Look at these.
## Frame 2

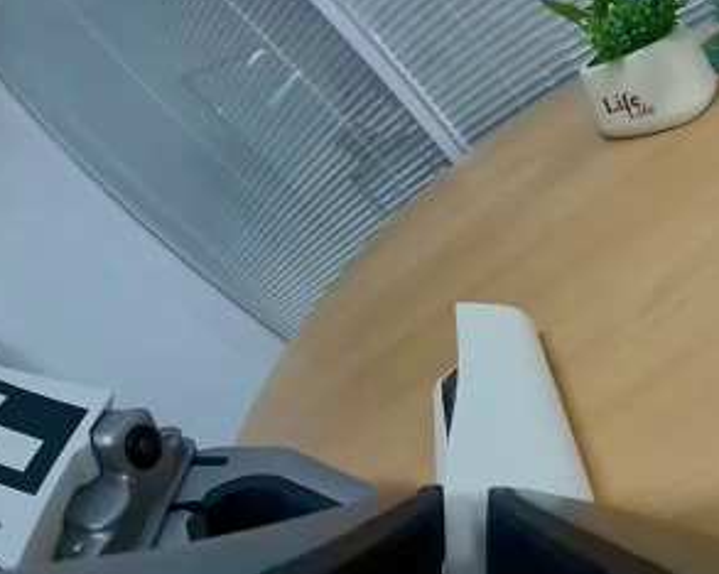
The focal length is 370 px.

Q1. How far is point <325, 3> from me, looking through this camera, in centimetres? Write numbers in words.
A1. Sixty-nine centimetres

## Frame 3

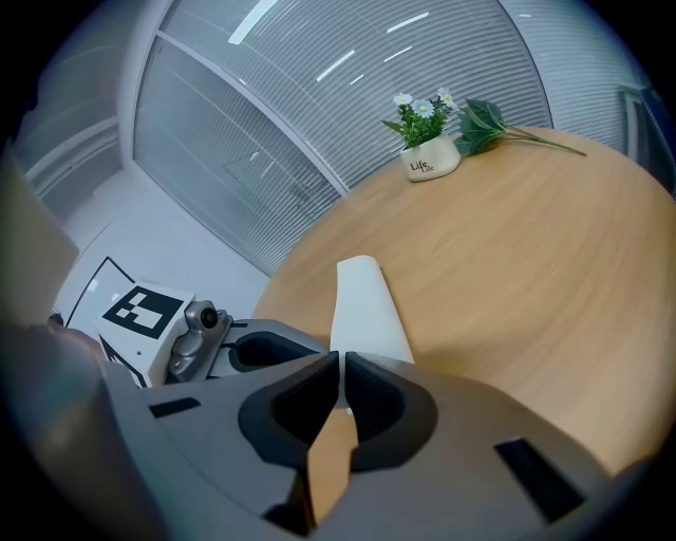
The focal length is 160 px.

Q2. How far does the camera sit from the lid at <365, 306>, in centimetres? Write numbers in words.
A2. Fifteen centimetres

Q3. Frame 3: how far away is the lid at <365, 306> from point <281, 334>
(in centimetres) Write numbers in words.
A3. Nine centimetres

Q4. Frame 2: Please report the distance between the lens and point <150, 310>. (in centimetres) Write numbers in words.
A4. One hundred forty-two centimetres

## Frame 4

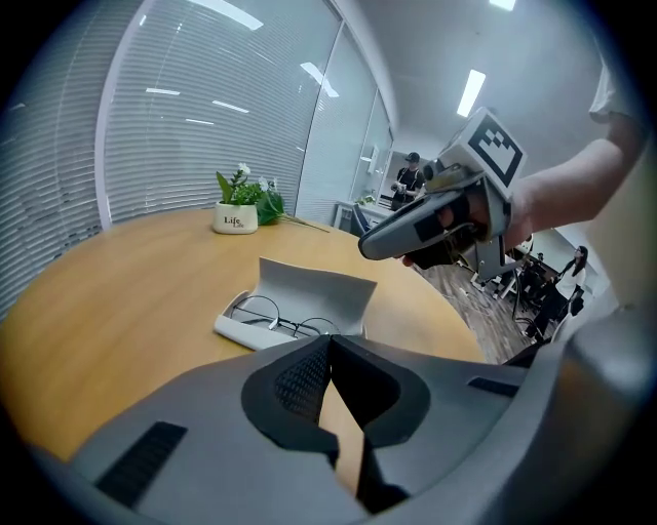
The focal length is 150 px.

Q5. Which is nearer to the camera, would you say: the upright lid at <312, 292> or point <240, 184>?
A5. The upright lid at <312, 292>

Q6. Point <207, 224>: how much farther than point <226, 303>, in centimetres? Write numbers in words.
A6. Twenty-two centimetres

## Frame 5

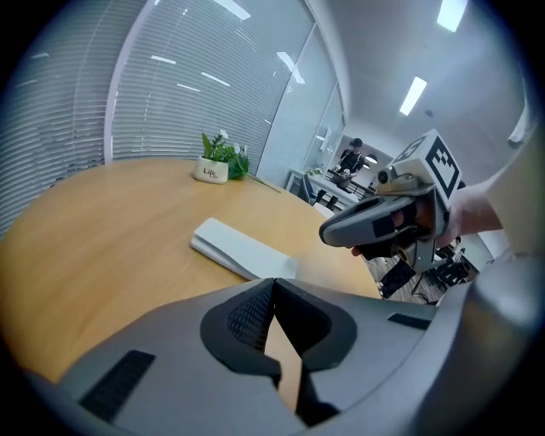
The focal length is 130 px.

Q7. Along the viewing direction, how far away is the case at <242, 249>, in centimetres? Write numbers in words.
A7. Twenty-one centimetres

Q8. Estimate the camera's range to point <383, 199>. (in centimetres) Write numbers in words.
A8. Fourteen centimetres

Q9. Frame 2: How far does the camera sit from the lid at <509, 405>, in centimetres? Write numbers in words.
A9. Thirteen centimetres

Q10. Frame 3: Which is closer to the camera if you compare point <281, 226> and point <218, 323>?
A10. Point <218, 323>

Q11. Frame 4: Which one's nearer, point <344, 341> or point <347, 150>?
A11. Point <344, 341>

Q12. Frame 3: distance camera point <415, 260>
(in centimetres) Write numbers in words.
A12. Nineteen centimetres

